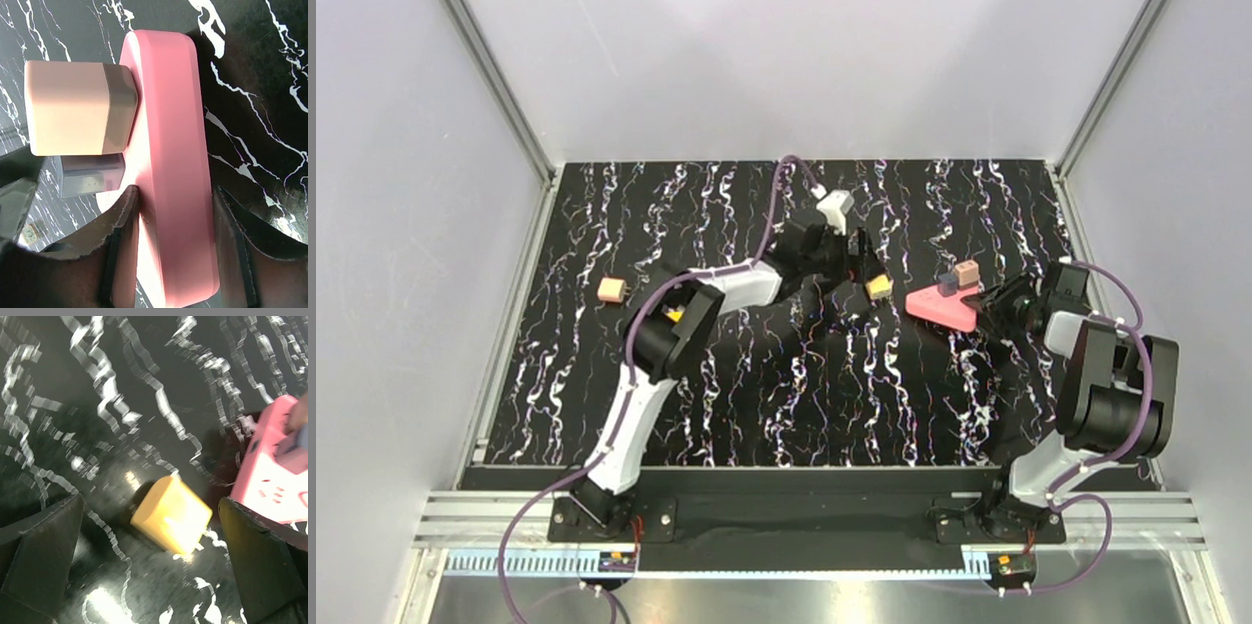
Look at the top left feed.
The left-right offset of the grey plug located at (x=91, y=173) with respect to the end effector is 4.7 centimeters to the left.
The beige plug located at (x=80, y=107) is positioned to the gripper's left.
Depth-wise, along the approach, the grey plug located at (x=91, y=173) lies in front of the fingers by 1.1 centimeters.
